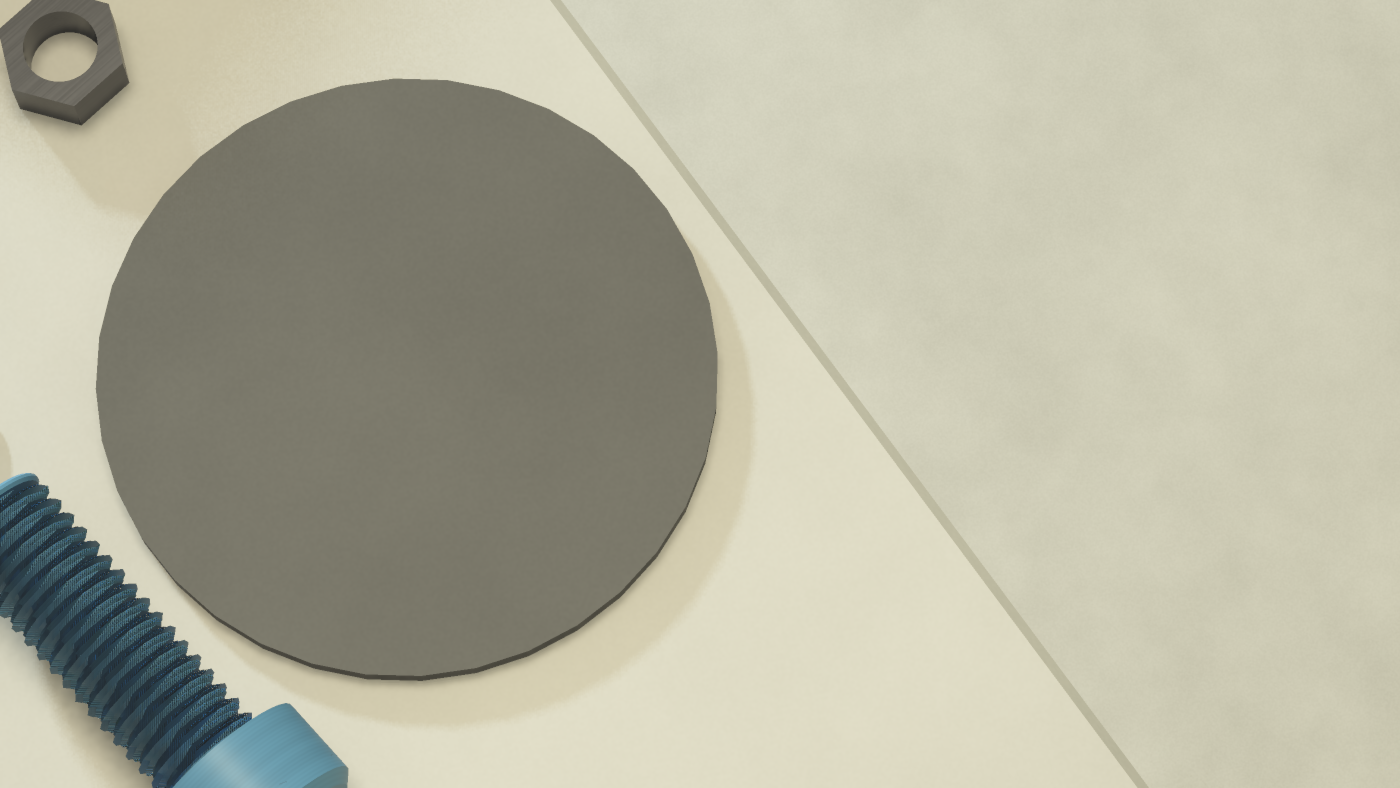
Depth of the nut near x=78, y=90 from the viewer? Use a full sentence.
The photo places the nut near x=78, y=90 at a depth of 71.5 centimeters.
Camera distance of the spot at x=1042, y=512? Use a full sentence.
Relative to the camera, the spot at x=1042, y=512 sits at a depth of 134.8 centimeters.
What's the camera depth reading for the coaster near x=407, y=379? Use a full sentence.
In camera coordinates, the coaster near x=407, y=379 has a depth of 70.8 centimeters.
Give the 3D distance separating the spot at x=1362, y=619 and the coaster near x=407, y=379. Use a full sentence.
Between the spot at x=1362, y=619 and the coaster near x=407, y=379, the distance is 68.7 centimeters.
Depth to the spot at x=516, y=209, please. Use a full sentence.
Relative to the camera, the spot at x=516, y=209 sits at a depth of 71.7 centimeters.
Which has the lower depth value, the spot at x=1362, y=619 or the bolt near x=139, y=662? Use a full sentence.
Out of the spot at x=1362, y=619 and the bolt near x=139, y=662, closest to the camera is the bolt near x=139, y=662.
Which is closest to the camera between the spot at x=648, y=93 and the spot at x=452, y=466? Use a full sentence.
Comparing the spot at x=648, y=93 and the spot at x=452, y=466, the smaller distance from the camera belongs to the spot at x=452, y=466.
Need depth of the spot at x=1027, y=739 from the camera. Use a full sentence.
From where the picture was taken, the spot at x=1027, y=739 is about 69.7 centimeters away.
